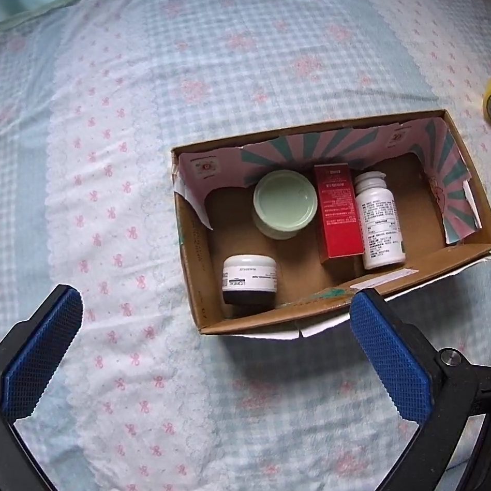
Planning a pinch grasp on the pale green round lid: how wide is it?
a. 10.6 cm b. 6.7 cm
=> b
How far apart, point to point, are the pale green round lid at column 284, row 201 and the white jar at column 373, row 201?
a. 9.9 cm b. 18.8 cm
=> a
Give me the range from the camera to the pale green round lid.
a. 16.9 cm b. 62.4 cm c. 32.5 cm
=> c
